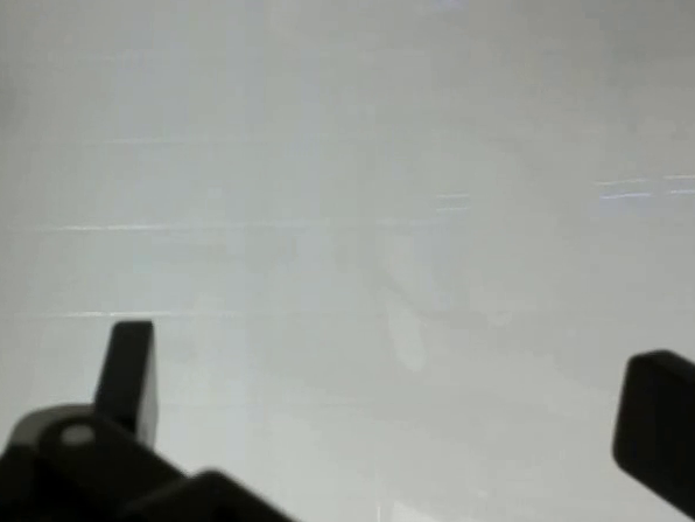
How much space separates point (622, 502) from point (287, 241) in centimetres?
49.0

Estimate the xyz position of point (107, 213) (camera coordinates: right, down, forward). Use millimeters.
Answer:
(-298, -60, 1036)

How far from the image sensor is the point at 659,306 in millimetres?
1041

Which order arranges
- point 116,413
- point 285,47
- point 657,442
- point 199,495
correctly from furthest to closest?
point 285,47 > point 657,442 > point 116,413 > point 199,495

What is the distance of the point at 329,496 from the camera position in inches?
40.78

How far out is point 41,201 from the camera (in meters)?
1.036

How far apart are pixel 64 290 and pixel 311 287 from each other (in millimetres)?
310

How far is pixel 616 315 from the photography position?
104.0cm

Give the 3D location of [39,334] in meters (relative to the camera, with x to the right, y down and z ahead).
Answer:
(-0.389, 0.093, 1.039)

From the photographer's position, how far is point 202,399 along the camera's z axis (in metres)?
1.038

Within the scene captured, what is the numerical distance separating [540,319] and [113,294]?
513 mm

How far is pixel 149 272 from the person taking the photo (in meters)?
1.037

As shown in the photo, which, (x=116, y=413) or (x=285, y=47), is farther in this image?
(x=285, y=47)

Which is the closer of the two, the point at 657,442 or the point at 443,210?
the point at 657,442

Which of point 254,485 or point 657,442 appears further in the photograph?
point 254,485

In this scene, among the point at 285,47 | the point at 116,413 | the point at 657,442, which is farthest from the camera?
the point at 285,47

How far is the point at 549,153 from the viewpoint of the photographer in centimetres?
103.9

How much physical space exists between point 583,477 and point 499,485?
95 millimetres

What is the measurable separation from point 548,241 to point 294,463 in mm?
399

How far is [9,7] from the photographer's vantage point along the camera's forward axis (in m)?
1.029

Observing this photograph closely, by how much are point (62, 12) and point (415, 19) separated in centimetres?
43.3

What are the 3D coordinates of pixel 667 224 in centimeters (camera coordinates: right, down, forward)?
(36.1, -4.1, 104.1)

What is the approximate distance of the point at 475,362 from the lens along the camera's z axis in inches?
40.90
